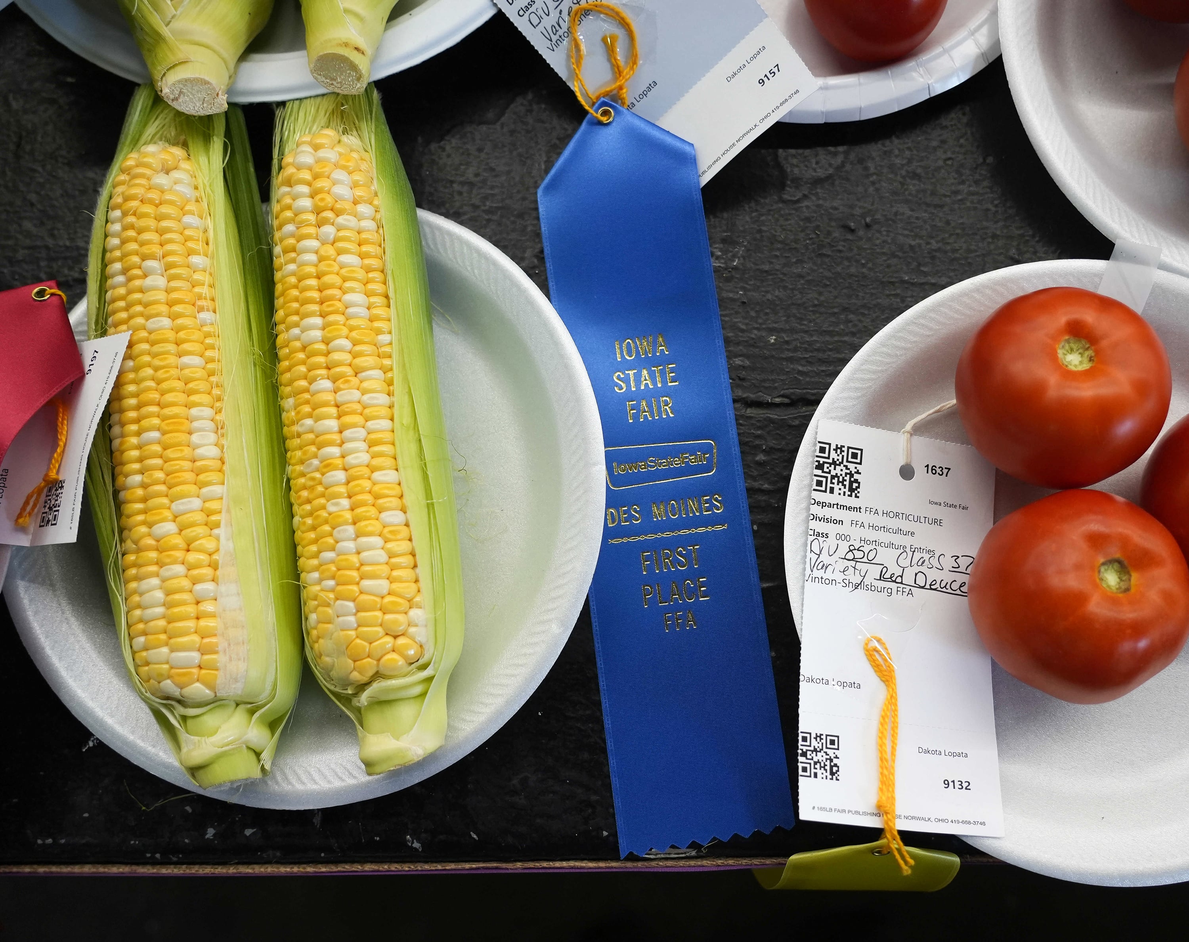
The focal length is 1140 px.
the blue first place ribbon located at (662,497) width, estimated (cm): 5
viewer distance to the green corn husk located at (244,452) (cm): 38
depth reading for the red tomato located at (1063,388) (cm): 35
